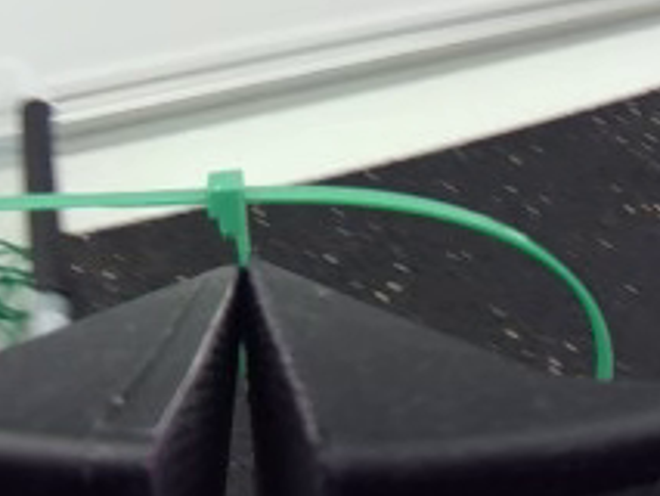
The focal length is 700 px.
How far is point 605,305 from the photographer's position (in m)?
0.456

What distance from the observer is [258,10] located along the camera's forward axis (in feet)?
1.694

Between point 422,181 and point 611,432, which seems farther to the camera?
point 422,181

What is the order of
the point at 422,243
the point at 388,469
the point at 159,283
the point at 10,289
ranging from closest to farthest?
the point at 388,469 → the point at 10,289 → the point at 159,283 → the point at 422,243

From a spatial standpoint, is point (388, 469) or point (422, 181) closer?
point (388, 469)

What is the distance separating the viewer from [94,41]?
1.581 feet

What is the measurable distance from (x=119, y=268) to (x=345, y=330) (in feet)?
1.276

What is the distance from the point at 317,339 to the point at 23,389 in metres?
0.032

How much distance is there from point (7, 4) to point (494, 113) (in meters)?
0.388

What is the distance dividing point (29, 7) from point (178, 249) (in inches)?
7.83

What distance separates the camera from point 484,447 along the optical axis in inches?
1.67

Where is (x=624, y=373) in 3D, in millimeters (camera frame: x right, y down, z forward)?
(191, 89, 429)

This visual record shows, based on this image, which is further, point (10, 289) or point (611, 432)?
point (10, 289)

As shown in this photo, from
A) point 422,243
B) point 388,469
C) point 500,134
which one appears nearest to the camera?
point 388,469

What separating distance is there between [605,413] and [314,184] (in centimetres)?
45.0

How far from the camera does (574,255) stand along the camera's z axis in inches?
18.77

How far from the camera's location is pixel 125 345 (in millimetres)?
67

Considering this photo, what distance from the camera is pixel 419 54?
1.825 ft

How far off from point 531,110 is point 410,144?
11.8cm

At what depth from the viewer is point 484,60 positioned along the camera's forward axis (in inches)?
23.38

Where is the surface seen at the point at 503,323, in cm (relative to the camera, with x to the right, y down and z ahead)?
(11.1, 5.2, 44.5)

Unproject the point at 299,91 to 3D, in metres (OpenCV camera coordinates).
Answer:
(-0.024, -0.123, 0.543)

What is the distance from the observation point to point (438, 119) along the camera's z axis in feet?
1.819
